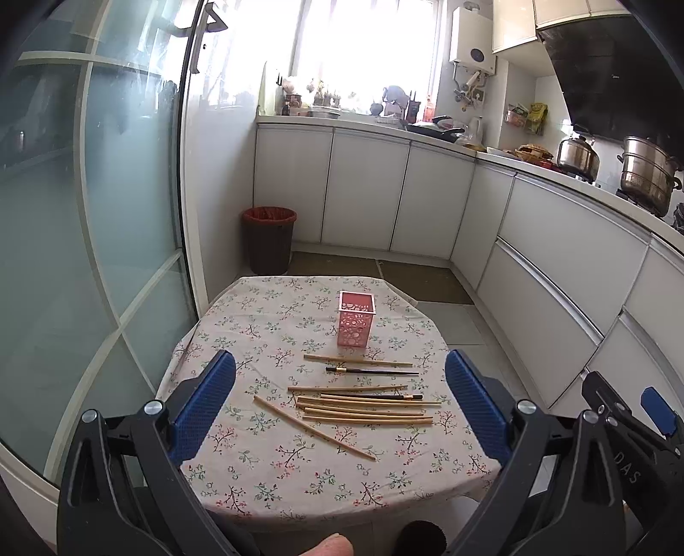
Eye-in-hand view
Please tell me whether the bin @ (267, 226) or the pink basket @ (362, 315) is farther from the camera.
the bin
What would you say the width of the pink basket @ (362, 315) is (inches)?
2.7 in
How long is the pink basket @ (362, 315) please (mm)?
123 mm
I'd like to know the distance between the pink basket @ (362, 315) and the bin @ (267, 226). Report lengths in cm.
77.4 cm
